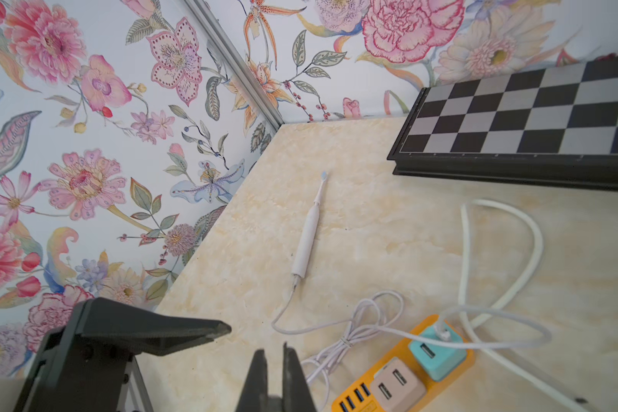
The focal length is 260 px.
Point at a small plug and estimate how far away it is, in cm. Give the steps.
Location: (398, 389)
Edges: (379, 403), (412, 372)
Size in the image = sqrt((412 - 379)**2 + (403 - 372)**2) = 45 px
Real size ~ 4.0 cm
Distance = focal length * real size / size in the image = 260 * 4.0 / 45 = 23.1 cm
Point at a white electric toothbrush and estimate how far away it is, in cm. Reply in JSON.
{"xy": [311, 221], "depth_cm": 48.9}
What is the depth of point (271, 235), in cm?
55.6
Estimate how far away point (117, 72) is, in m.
0.567
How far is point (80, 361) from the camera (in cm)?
13.3
